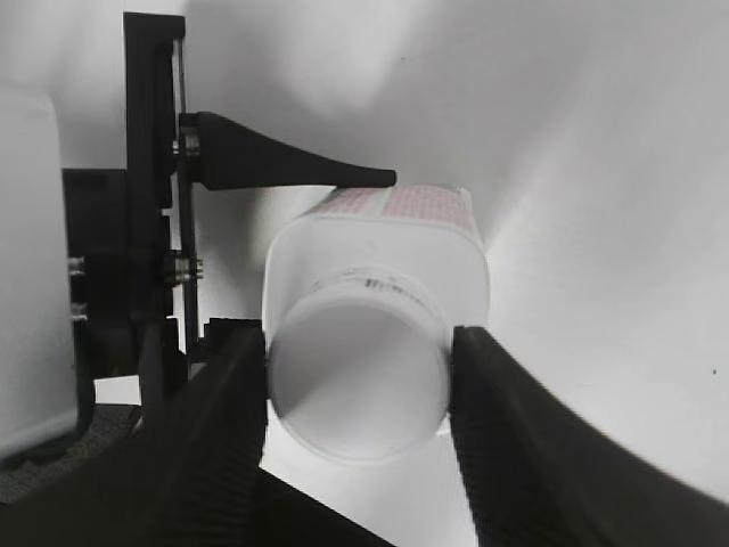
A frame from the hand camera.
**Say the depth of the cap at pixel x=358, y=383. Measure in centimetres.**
Around 11.4 centimetres.

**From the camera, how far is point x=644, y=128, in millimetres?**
204 millimetres, roughly.

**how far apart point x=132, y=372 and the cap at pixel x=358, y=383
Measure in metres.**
0.094 metres or so.

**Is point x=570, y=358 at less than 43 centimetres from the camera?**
yes

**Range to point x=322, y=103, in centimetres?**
I'd estimate 22.1 centimetres.

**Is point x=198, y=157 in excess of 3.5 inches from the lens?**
yes

